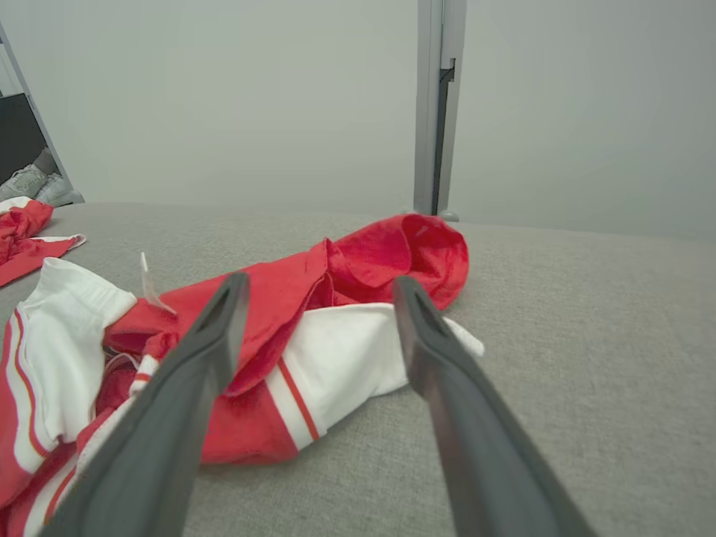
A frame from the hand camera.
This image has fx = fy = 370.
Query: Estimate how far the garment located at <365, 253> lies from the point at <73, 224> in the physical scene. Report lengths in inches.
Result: 17.5 in
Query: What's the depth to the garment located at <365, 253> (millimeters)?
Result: 282 mm
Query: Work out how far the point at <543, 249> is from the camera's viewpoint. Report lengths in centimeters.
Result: 35.2 cm
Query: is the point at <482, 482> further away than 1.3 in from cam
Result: yep
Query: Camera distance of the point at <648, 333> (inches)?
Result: 9.9 in
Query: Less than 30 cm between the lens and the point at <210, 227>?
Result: nope
